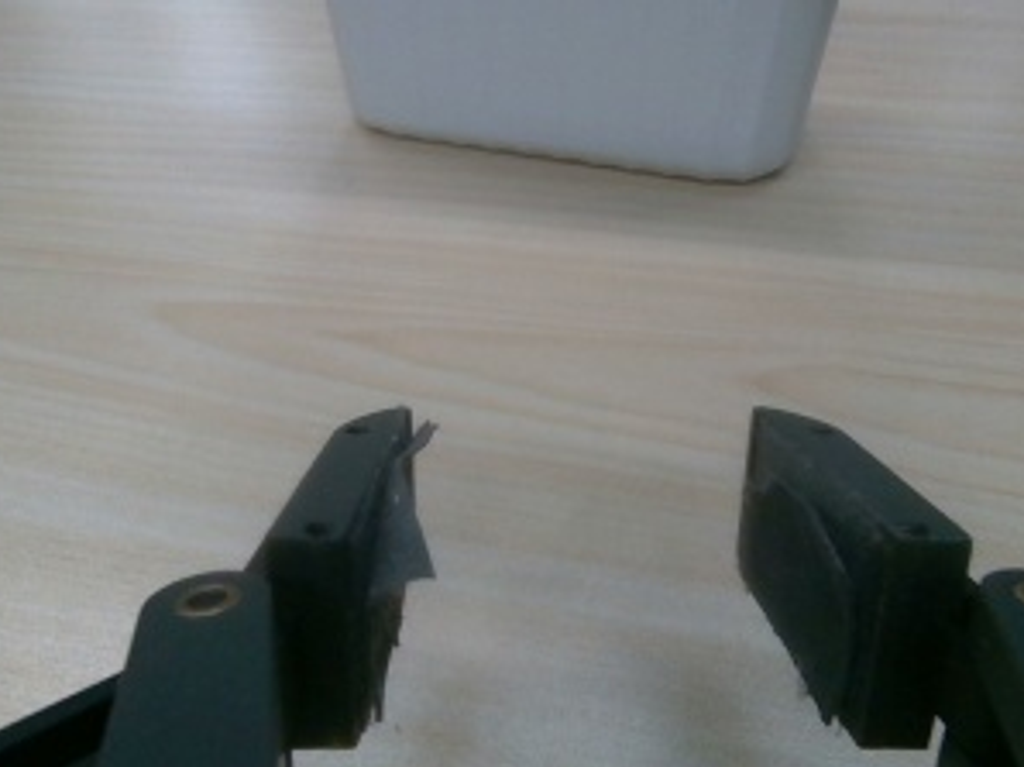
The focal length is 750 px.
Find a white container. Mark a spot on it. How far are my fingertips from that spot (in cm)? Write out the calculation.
Where the fingertips would meet: pixel (570, 455), depth ≈ 11.2 cm
White container: pixel (647, 84), depth ≈ 20.5 cm
Forward = object depth - fingertip depth = 20.5 - 11.2 = 9.3 cm
Right of the fingertips ≈ 2.9 cm
Down from the fingertips ≈ -9.7 cm
Straight-line distance = √(forward² + right² + down²) = √(9.3² + 2.9² + (-9.7)²) = 13.7 cm
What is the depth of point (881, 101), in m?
0.248
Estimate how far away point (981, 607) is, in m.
0.065
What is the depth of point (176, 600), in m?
0.065
